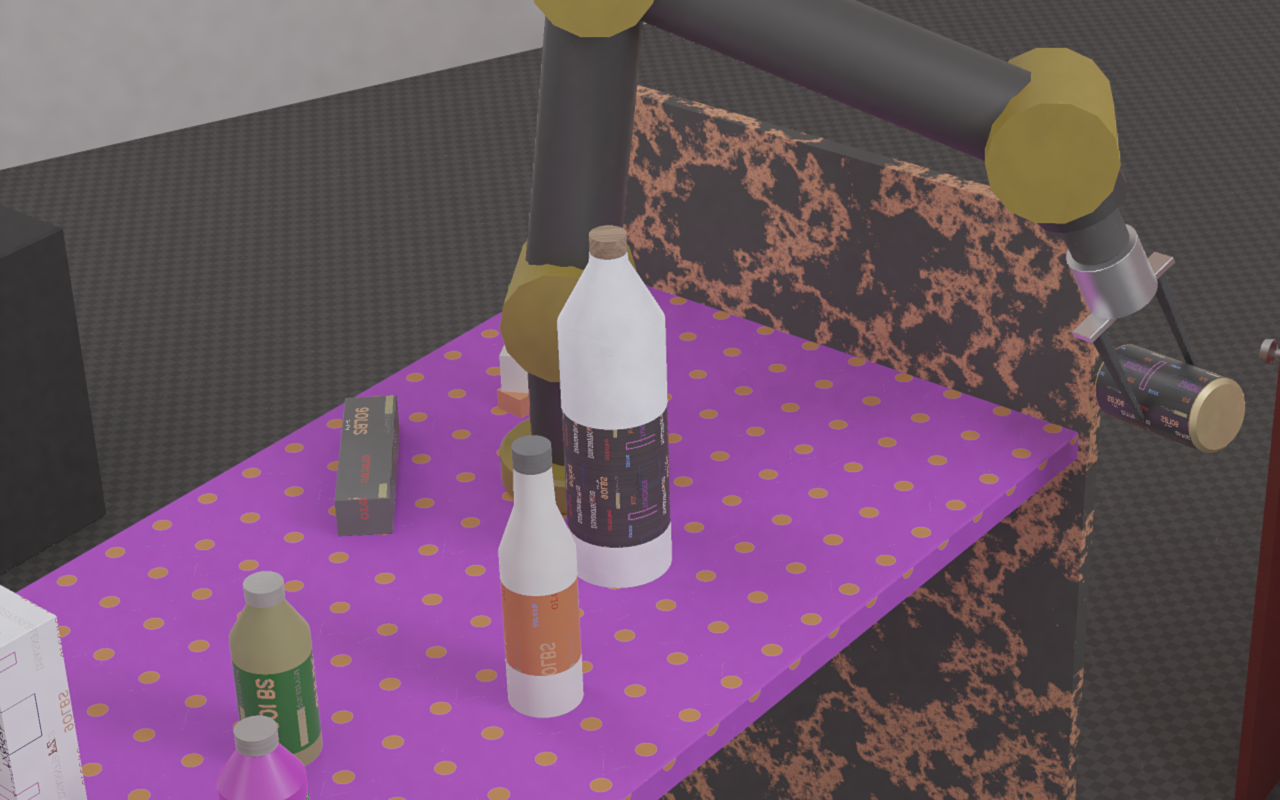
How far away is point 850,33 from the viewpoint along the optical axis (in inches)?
82.62

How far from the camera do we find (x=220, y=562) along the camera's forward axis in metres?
2.292

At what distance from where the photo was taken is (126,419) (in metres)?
3.932

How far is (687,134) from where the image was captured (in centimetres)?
259.9

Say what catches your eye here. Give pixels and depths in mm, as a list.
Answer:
- bottle [539, 591]: 2025 mm

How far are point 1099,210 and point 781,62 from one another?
0.282 m

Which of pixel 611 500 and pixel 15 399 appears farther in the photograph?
pixel 15 399

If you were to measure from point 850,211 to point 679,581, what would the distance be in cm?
45.3

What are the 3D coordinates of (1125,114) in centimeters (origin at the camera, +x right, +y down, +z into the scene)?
(87.7, -51.5, 478.7)

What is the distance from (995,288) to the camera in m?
2.433

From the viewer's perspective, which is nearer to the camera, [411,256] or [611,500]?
[611,500]

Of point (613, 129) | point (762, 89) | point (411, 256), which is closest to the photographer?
point (613, 129)

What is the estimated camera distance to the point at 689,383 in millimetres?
2541

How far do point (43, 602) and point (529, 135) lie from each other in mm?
2638

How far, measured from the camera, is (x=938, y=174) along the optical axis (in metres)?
2.439

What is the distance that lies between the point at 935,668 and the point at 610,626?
596 mm

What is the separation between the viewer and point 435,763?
6.683ft

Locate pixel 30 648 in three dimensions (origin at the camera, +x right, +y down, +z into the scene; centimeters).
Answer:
(-43.1, 17.6, 187.6)
